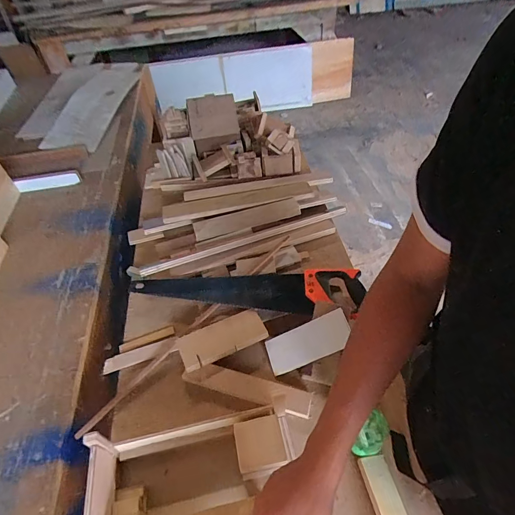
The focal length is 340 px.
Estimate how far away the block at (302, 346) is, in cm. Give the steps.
Edge pixels: (269, 362), (350, 326)
True span ≈ 16.7 cm
Span in pixels = √((350 − 269)² + (362 − 326)²) = 89 px
Distance = focal length × true span / span in pixels = 340 × 16.7 / 89 = 63.8 cm
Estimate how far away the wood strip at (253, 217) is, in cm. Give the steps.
Edge pixels: (194, 232), (299, 206)
True span ≈ 28.5 cm
Span in pixels = √((299 − 194)² + (232 − 206)²) = 108 px
Distance = focal length × true span / span in pixels = 340 × 28.5 / 108 = 89.7 cm
